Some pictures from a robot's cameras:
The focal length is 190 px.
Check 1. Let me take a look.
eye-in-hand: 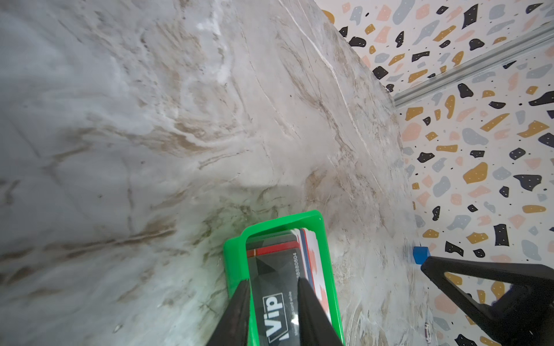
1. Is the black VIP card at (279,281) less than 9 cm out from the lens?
no
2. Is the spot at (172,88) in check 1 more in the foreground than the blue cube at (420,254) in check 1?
yes
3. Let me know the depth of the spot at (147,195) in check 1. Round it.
13 cm
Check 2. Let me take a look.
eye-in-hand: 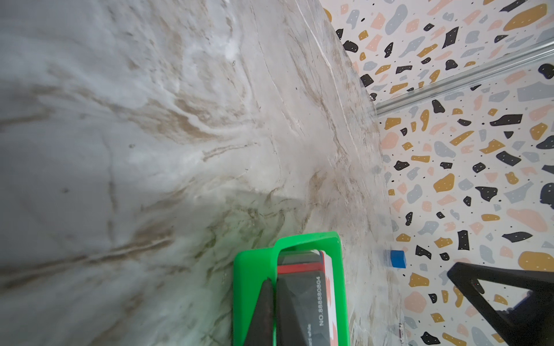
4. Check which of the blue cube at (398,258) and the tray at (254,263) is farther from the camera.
the blue cube
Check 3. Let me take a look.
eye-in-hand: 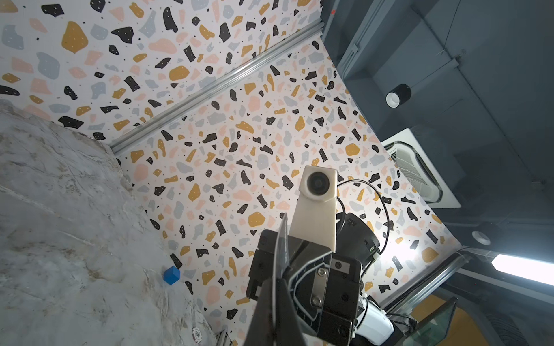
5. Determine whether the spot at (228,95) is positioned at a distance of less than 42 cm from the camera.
no
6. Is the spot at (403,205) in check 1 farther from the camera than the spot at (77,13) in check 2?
yes
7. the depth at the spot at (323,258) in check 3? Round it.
17 cm
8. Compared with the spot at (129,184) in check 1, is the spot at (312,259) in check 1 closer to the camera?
no
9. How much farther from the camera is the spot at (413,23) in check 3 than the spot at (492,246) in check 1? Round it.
163 cm
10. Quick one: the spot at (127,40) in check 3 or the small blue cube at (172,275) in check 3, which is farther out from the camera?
the small blue cube at (172,275) in check 3
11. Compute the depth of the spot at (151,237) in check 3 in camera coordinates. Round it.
60 cm
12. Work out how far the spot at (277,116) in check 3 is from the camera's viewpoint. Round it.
81 cm
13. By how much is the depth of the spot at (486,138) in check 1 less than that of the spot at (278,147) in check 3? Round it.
26 cm
